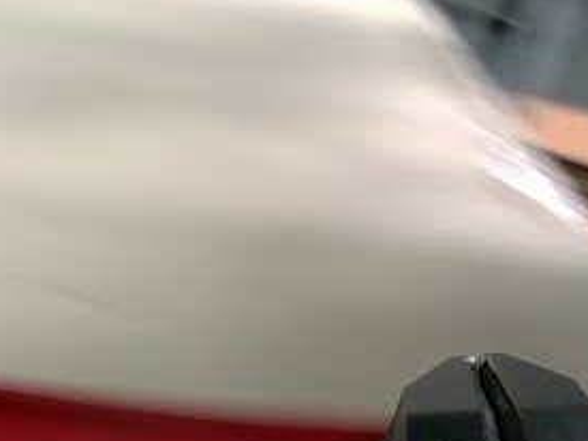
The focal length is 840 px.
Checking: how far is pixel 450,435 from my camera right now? 0.070 meters
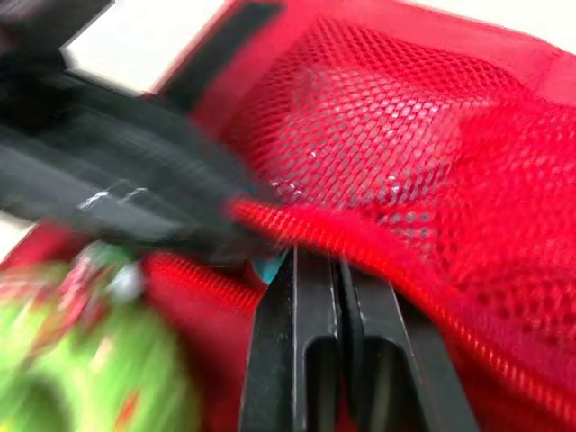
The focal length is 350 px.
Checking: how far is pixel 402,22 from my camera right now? 0.151 meters
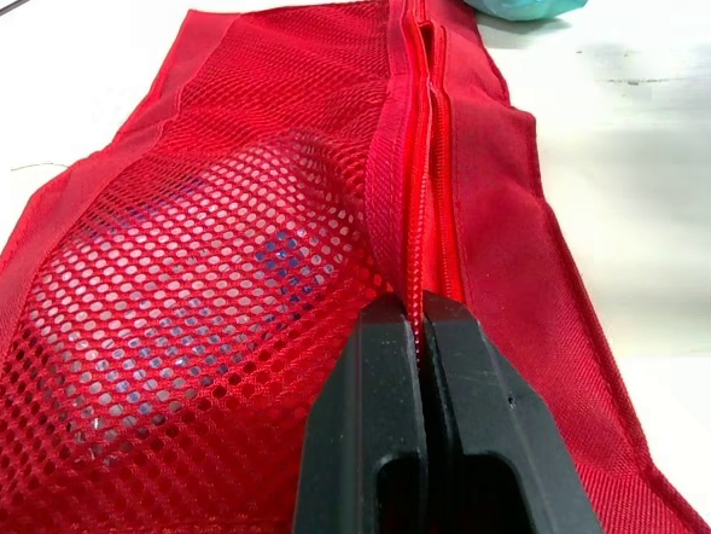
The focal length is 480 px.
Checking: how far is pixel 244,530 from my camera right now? 0.083 meters
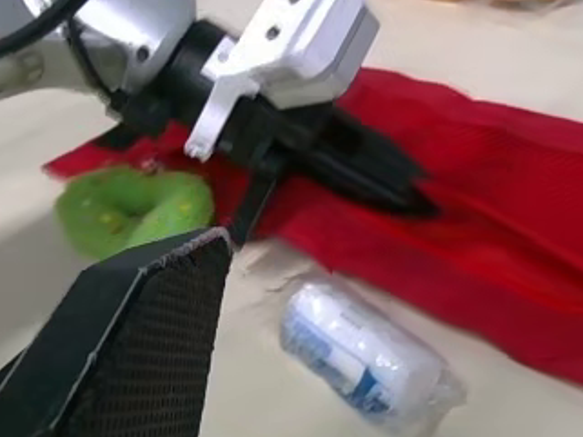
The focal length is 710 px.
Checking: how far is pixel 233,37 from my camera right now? 0.329 meters
